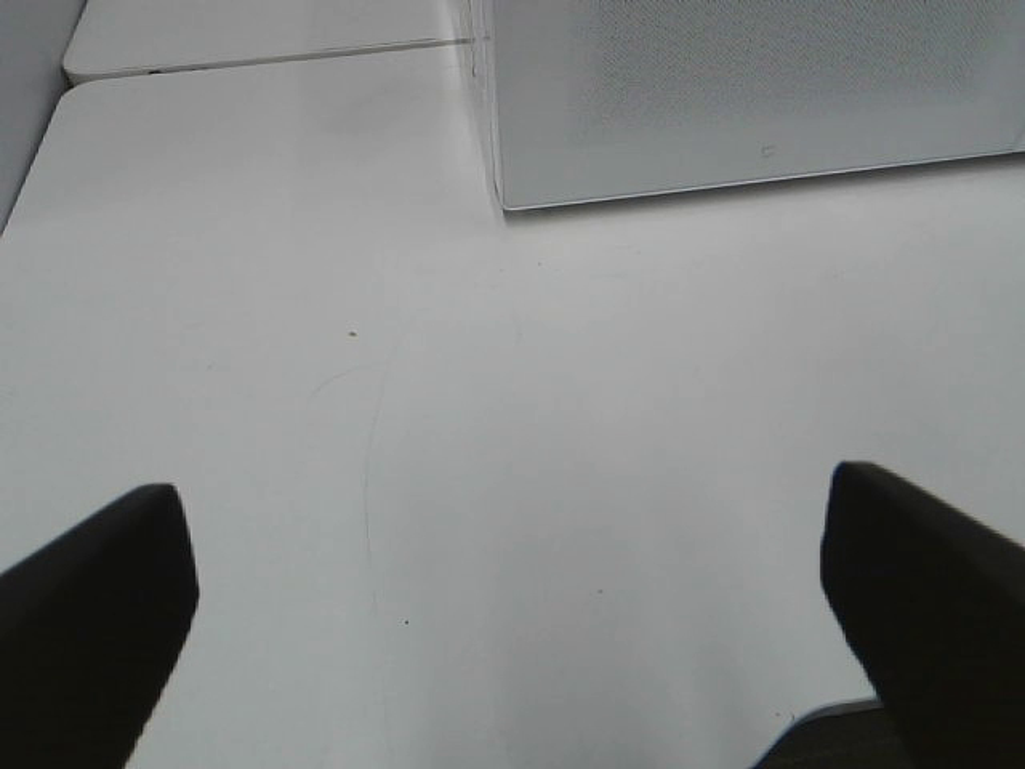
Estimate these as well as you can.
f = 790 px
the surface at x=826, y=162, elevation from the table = 2.3 cm
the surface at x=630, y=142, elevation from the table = 5.9 cm
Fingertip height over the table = 23.7 cm
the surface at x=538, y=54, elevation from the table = 12.8 cm
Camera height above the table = 35.0 cm
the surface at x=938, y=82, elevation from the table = 7.4 cm
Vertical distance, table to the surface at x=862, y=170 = 0.0 cm
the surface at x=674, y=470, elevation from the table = 0.0 cm
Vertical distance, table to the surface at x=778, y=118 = 6.2 cm
